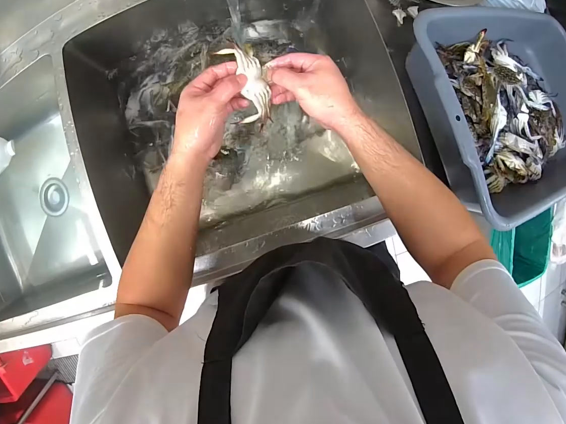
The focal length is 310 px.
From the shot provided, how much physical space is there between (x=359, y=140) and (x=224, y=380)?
29.4cm

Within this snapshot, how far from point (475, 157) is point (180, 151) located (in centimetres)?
40.8

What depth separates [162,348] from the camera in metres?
0.247

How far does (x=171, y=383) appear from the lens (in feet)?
0.645

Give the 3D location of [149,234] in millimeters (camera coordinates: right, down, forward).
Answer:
(-167, 28, 363)

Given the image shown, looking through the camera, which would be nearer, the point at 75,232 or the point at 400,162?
the point at 400,162

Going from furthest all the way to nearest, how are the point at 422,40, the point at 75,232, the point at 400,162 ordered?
the point at 75,232 > the point at 422,40 > the point at 400,162

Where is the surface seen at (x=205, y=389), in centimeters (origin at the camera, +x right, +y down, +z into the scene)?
(-5.5, 12.5, 19.0)

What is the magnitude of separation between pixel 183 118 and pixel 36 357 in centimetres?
174.9

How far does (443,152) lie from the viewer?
0.502 meters

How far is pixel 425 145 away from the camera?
538 mm

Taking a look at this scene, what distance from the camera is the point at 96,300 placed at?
517 millimetres

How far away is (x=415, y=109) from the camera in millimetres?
525

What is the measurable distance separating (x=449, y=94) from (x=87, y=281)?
961 mm

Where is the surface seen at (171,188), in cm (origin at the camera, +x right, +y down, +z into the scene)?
(-13.9, -3.0, 37.0)

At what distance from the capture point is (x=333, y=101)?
350 mm

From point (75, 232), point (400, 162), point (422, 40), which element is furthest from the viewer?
point (75, 232)

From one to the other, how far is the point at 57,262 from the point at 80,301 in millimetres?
375

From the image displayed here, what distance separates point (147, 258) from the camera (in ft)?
1.174

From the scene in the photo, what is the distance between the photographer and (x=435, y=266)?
13.65 inches

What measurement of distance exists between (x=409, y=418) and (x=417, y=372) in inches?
1.53

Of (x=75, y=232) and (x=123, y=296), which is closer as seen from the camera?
(x=123, y=296)
